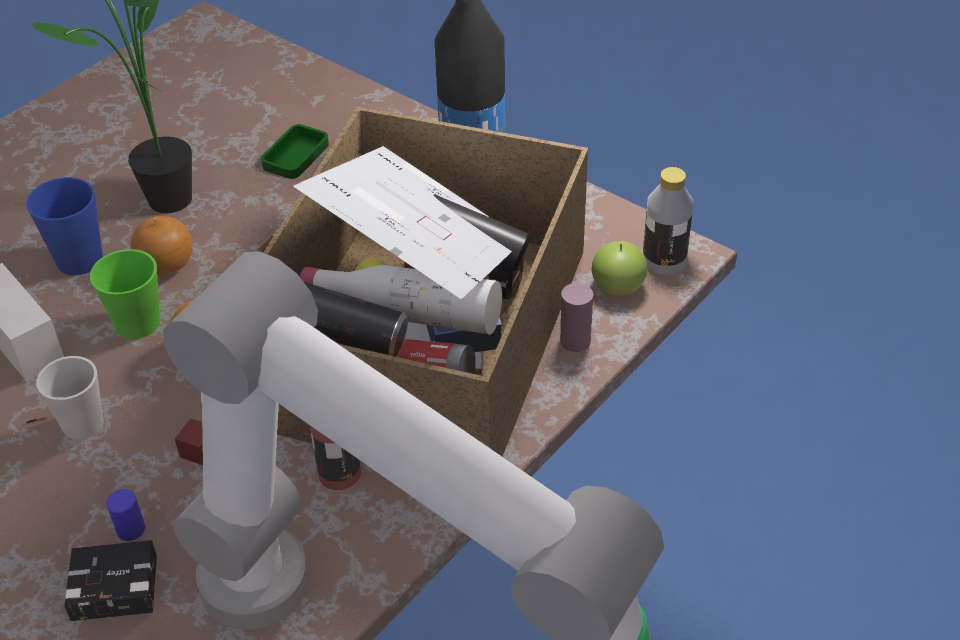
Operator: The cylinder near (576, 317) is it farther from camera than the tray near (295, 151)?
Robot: No.
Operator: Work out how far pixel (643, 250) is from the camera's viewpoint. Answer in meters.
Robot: I'd say 1.71 m.
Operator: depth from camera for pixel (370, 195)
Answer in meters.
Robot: About 1.48 m from the camera.
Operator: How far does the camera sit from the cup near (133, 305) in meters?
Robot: About 1.59 m from the camera.
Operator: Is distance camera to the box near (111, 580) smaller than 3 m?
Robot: Yes.
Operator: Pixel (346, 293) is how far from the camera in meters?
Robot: 1.52 m from the camera.
